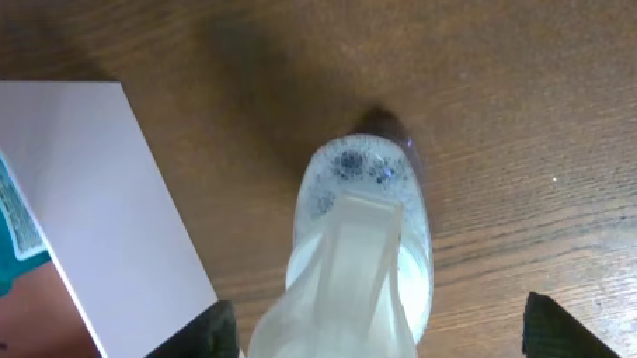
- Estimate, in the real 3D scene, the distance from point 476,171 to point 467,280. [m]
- 0.062 m.
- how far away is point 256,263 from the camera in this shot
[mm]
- 276 mm.
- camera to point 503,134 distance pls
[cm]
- 23.1 cm.
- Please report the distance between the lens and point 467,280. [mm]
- 252 mm.
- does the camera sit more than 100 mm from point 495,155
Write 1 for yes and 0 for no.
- 1
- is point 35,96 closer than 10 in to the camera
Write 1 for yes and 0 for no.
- 1
